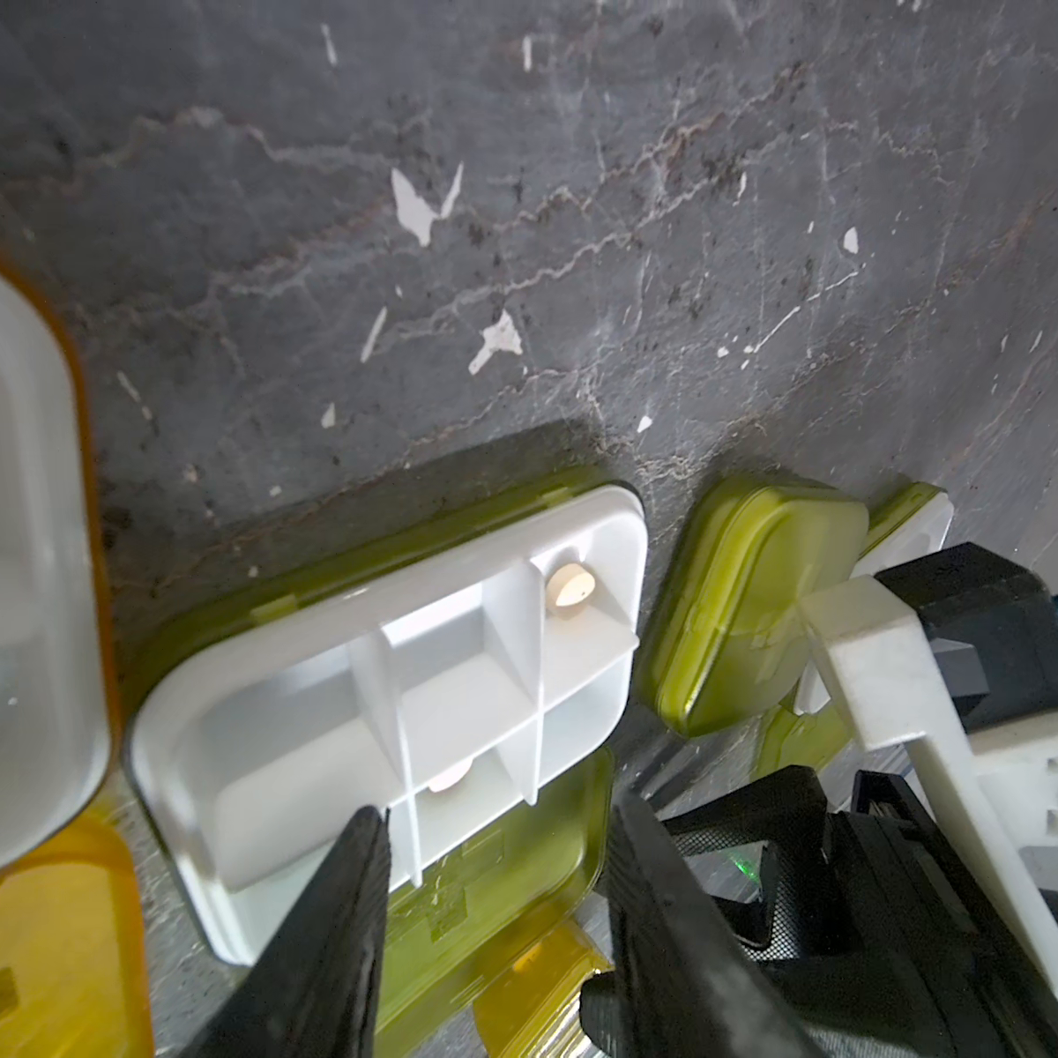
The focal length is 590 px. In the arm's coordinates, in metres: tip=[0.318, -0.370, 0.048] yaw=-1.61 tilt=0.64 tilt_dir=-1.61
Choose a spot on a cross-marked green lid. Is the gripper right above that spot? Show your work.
Cross-marked green lid: at (771, 545)
Spot straight below the gripper: (397, 709)
Error right in the image ≈ 0.096 m
Error up in the image ≈ 0.013 m
Image right, in the arm's axes = (cos(yaw), sin(yaw)) = (cos(-1.61), sin(-1.61)) = (-0.039, -0.999)
Image up, in the arm's axes = (-sin(yaw), cos(yaw)) = (0.999, -0.039)
Move = error right × image right + error up × image up = 0.096 × (-0.039, -0.999) + 0.013 × (0.999, -0.039) = (0.009, -0.096) m
New position = tip + move = (0.318, -0.370) + (0.009, -0.096) = (0.327, -0.466) m
Length of the move = √(0.009² + (-0.096)²) = 0.096 m
Lined up (within 0.02 m)? 0.096 ≥ 0.02, so no
